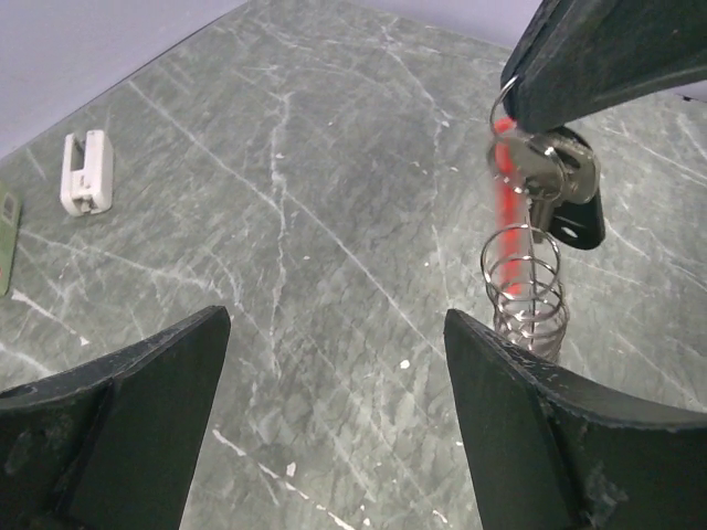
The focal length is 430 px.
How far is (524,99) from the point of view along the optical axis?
94 millimetres

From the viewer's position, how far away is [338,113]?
510 mm

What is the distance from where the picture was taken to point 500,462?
3.61 inches

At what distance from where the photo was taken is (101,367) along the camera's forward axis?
0.300 feet

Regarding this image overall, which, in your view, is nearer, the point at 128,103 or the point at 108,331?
the point at 108,331

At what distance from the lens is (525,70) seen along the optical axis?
93 millimetres

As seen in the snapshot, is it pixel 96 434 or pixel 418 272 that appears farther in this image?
pixel 418 272

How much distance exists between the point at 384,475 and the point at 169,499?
216 millimetres

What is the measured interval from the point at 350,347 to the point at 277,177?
205 mm

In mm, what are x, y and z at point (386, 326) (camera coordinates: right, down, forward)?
(27, 47, 353)

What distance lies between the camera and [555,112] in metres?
0.094

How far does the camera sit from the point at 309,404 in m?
0.317

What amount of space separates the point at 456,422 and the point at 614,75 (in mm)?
269

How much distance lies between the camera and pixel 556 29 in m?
0.087

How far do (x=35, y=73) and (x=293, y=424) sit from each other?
0.487m

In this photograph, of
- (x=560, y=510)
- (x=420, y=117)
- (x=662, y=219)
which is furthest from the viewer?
(x=420, y=117)

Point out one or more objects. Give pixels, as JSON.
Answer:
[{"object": "keyring", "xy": [530, 221]}, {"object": "keys", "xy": [545, 175]}, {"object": "silvery coil", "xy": [524, 289]}, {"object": "red clip", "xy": [506, 204]}]

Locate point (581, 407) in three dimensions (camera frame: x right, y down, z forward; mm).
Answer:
(35, 22, 66)
